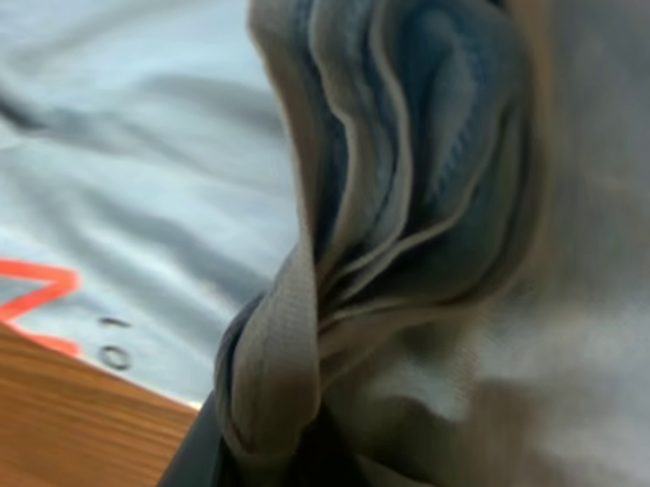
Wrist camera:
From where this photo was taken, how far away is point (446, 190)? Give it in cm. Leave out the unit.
14.7
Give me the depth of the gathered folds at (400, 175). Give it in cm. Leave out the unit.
14.4
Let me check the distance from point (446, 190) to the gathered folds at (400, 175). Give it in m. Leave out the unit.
0.013
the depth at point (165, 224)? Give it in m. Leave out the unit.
0.190
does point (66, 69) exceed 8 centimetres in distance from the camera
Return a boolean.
True
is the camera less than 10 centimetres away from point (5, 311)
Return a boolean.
False
